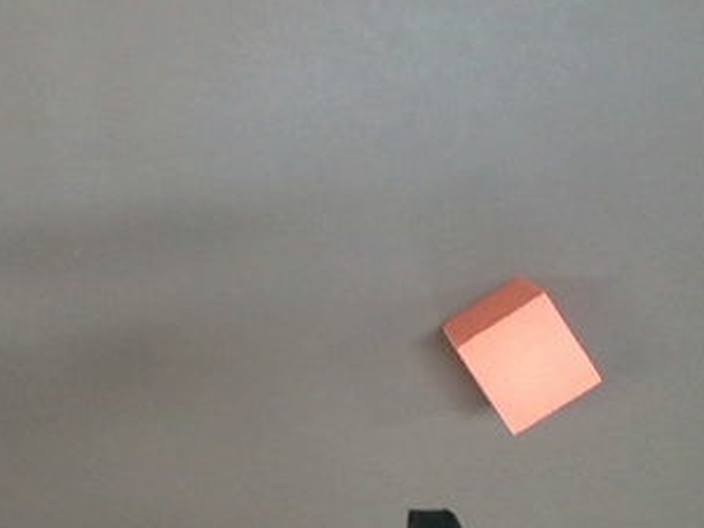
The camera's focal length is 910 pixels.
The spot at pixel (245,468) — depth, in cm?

Approximately 60.9 centimetres.

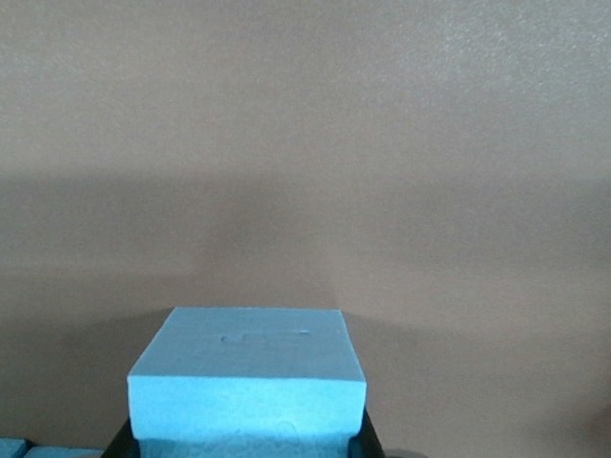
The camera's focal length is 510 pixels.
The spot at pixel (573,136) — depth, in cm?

Approximately 17.0 centimetres.

